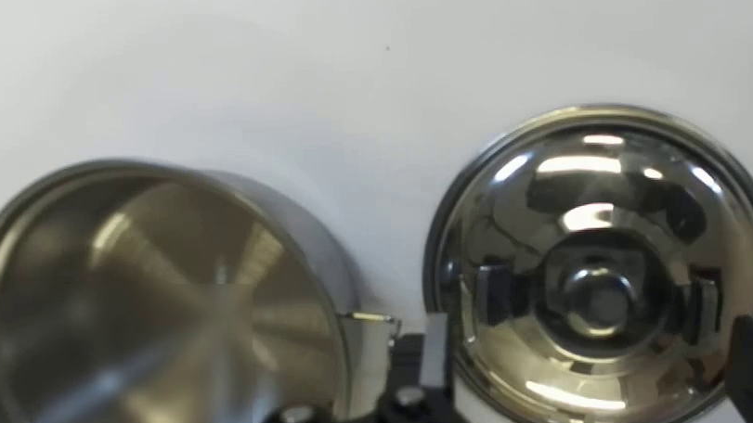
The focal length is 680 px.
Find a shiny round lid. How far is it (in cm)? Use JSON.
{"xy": [603, 256], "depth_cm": 18.1}
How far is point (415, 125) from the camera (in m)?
0.187
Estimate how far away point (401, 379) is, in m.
0.135
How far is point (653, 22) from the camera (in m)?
0.172
